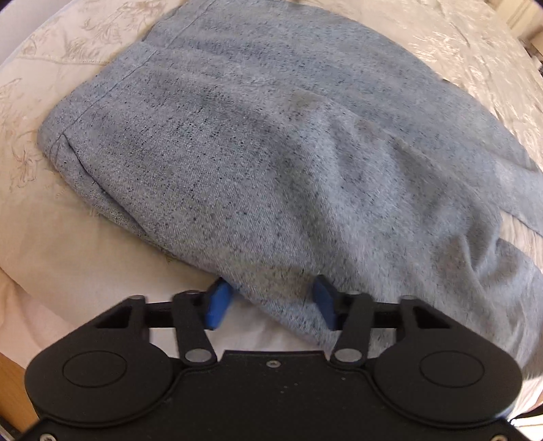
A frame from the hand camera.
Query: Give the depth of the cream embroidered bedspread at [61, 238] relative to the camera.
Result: 14.9cm from the camera.
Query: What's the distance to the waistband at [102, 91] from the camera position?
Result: Its depth is about 16.2cm.
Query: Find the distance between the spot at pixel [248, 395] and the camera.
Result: 4.6cm, roughly.
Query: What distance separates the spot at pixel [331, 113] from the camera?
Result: Maybe 17.1cm.
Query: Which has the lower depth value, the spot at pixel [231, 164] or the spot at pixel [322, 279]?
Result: I'd say the spot at pixel [322, 279].
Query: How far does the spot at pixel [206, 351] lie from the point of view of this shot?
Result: Maybe 6.1cm.
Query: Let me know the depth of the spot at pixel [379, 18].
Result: It's 30.4cm away.
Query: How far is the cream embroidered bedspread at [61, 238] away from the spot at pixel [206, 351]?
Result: Around 17.4cm.
